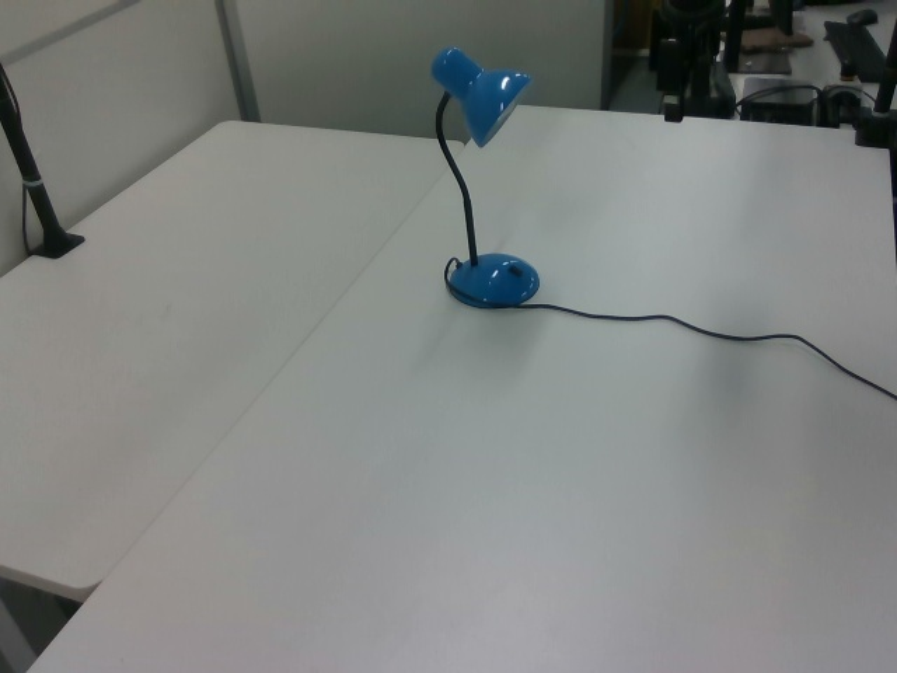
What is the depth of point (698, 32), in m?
1.011
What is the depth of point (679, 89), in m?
0.994
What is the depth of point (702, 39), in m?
1.005
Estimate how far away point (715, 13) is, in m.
0.978
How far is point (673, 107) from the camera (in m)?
1.023
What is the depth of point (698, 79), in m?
1.091
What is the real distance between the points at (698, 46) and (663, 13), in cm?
5.7
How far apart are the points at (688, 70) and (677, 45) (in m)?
0.045
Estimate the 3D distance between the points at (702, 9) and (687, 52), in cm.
5.1
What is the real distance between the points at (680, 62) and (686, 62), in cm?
4.2
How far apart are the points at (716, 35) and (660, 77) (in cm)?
13.5
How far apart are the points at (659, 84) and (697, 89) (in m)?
0.126
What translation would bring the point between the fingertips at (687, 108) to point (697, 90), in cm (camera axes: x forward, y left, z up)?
2.6, -2.0, 3.0
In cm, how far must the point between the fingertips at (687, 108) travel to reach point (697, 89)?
4.5
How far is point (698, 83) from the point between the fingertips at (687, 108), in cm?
4.7
